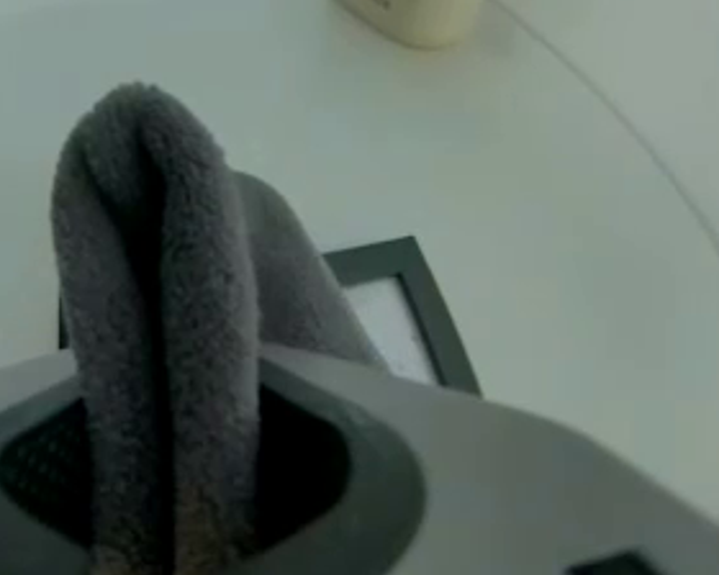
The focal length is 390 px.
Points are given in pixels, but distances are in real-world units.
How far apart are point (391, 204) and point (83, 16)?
24.8cm

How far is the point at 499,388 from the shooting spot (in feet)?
0.62

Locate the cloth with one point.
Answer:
[157, 322]

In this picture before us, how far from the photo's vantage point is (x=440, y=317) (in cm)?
18.0

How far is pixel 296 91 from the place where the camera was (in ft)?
0.71

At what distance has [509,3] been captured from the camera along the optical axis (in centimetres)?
37.4

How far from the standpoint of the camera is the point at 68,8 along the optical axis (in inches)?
6.77

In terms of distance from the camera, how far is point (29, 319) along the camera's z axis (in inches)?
4.58

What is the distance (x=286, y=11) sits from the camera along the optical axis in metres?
0.25

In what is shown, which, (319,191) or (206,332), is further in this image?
(319,191)

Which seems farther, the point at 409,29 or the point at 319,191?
the point at 409,29

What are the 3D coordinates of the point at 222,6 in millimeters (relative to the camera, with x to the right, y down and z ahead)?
(-89, -209, 229)

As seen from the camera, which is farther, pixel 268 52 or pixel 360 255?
pixel 268 52

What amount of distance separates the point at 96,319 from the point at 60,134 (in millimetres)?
152

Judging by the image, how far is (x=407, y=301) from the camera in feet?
0.59

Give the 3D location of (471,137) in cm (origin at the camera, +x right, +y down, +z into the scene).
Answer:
(7.6, -9.0, 25.3)

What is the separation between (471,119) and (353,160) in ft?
0.35

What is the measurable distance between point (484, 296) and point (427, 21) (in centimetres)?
20.3
